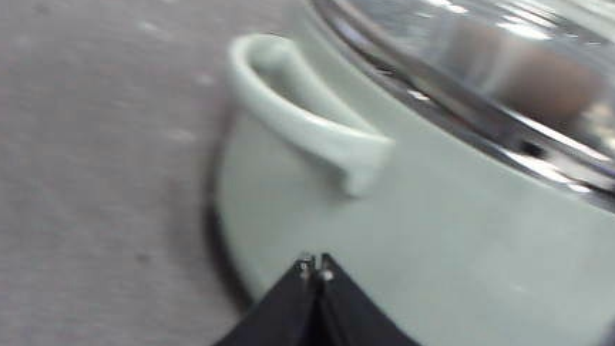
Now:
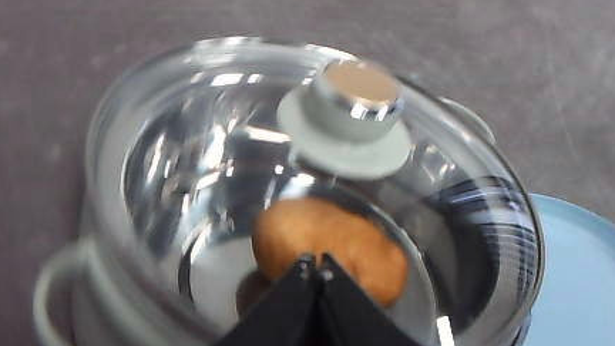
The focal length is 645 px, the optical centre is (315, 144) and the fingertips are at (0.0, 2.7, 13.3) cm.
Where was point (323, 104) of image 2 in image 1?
out of view
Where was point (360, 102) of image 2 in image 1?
out of view
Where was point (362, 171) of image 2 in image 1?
[612, 16]
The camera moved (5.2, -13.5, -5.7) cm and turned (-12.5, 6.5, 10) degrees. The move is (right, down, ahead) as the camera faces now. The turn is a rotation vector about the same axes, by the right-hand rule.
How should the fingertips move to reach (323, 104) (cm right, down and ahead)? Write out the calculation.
Match in image 1: out of view, so can't triangulate
Depth ≈ 30.1 cm
Right of the camera = (x − centre x) × depth ÷ focal length = (323 − 315) × 30.1 ÷ 645 = 0.4 cm
Down from the camera = (y − centre y) × depth ÷ focal length = (104 − 144) × 30.1 ÷ 645 = -1.9 cm
From the fingertips = (right, down, depth) − fingertips = (0.4, -1.9, 30.1) − (0.0, 2.7, 13.3) = (0.4, -4.6, 16.8) cm
Between the fingers? no
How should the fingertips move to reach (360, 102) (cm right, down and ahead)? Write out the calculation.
Match in image 1: out of view, so can't triangulate
Depth ≈ 29.8 cm
Right of the camera = (x − centre x) × depth ÷ focal length = (360 − 315) × 29.8 ÷ 645 = 2.1 cm
Down from the camera = (y − centre y) × depth ÷ focal length = (102 − 144) × 29.8 ÷ 645 = -1.9 cm
From the fingertips = (right, down, depth) − fingertips = (2.1, -1.9, 29.8) − (0.0, 2.7, 13.3) = (2.1, -4.6, 16.5) cm
Between the fingers? no
